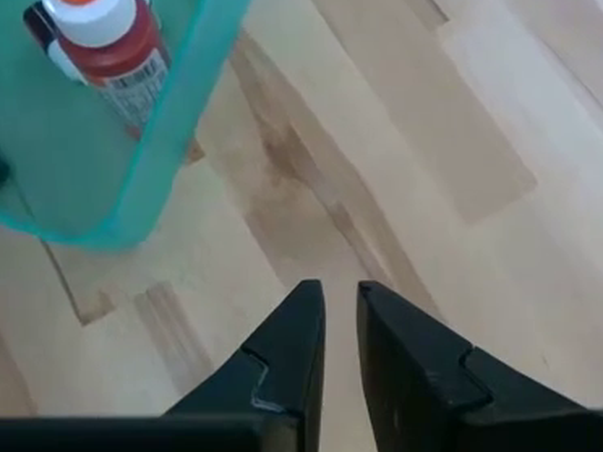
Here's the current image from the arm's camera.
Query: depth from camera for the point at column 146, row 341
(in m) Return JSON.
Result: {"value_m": 0.238}
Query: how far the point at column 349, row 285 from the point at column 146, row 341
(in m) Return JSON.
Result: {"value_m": 0.095}
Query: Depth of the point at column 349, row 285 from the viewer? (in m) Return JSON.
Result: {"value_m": 0.244}
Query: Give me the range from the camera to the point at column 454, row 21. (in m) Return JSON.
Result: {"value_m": 0.275}
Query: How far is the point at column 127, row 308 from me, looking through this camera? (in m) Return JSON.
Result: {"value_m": 0.241}
